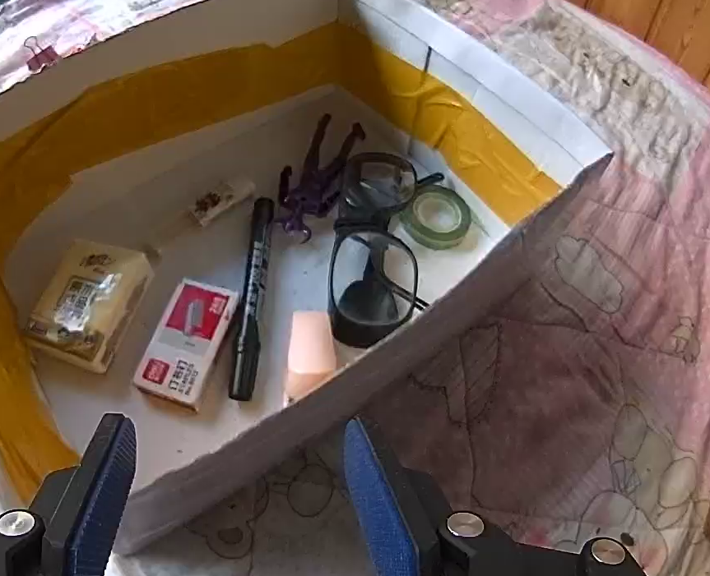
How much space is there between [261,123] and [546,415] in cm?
29.1

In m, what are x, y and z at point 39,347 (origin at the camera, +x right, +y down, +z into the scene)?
(-0.183, 0.036, 0.254)

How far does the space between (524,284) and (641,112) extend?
30.3 centimetres

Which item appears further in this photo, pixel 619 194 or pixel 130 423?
pixel 619 194

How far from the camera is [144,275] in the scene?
289 mm

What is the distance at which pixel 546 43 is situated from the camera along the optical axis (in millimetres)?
504

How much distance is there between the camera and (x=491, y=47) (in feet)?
1.577

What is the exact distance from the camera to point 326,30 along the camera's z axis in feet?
1.143

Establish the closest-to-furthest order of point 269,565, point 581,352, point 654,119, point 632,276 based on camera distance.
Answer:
1. point 269,565
2. point 581,352
3. point 632,276
4. point 654,119

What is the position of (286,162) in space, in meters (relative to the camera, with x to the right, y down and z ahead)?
(-0.047, -0.091, 0.358)

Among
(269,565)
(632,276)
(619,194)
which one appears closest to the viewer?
(269,565)

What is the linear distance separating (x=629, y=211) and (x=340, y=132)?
25.3 centimetres

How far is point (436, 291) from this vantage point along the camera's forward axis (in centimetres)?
32.1

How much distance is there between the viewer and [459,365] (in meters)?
0.299

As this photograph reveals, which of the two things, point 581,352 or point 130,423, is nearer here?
point 130,423

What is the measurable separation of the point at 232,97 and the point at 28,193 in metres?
0.159

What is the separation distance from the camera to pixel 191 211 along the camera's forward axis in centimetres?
32.2

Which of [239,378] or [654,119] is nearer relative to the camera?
[239,378]

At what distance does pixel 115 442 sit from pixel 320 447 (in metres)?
0.178

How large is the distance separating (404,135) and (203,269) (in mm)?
177

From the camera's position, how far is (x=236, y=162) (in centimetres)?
35.5

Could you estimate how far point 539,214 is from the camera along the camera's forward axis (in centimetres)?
20.8

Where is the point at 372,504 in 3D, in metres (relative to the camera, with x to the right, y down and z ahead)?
(0.005, 0.045, 0.100)
